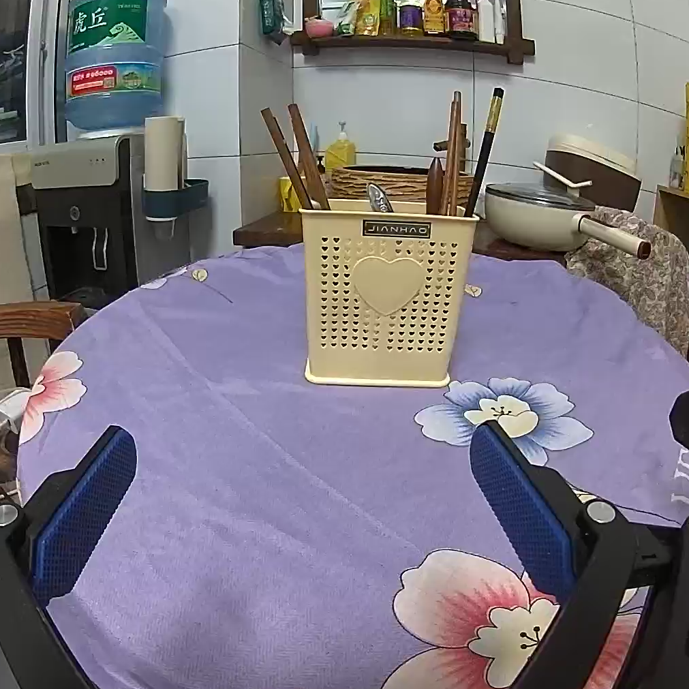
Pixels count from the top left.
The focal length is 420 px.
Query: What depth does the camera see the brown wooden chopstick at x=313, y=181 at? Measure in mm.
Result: About 314 millimeters.
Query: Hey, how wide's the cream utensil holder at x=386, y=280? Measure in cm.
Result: About 13.0 centimeters.
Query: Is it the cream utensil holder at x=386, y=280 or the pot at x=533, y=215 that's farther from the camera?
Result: The pot.
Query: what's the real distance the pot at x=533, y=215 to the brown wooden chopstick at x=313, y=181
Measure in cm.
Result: About 68.4 centimeters.
